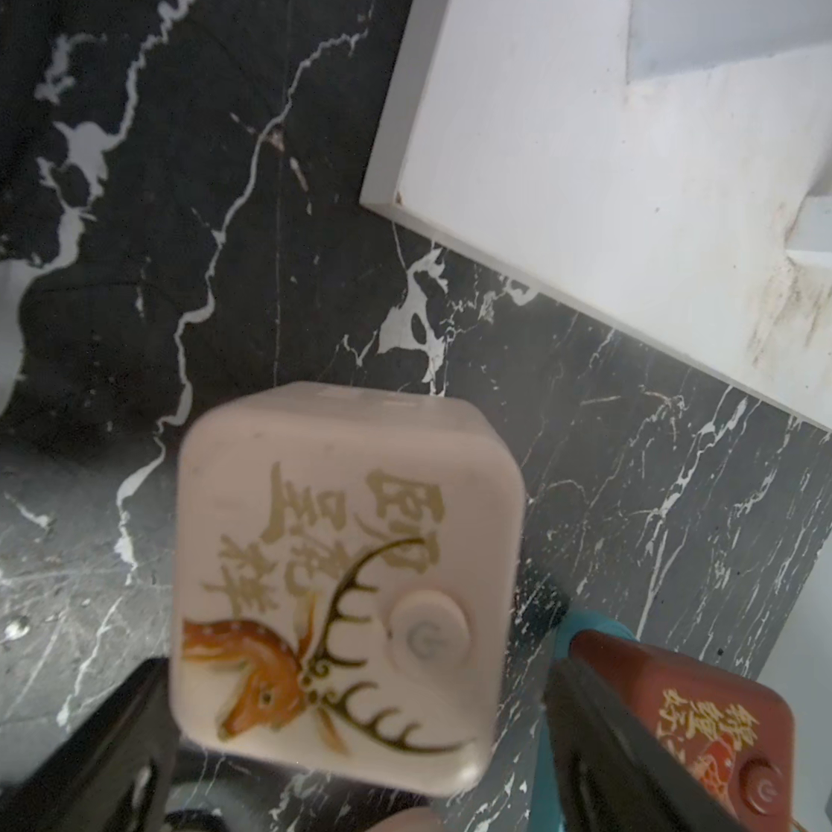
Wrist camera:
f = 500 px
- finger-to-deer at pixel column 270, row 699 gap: 2.7 centimeters
